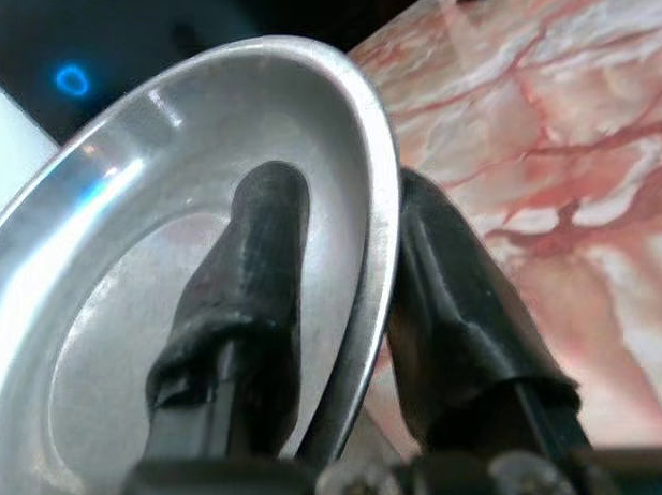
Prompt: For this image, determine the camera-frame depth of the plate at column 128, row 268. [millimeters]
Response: The camera is 176 millimeters from the plate at column 128, row 268.

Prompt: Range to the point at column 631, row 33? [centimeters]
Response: Close to 31.8 centimeters.

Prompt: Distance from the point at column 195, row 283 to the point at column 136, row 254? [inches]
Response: About 4.8 inches.

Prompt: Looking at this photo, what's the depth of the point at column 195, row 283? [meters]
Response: It's 0.069 meters away.

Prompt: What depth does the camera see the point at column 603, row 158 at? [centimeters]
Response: The point at column 603, row 158 sits about 25.2 centimeters away.

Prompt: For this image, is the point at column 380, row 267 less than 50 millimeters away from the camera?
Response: no

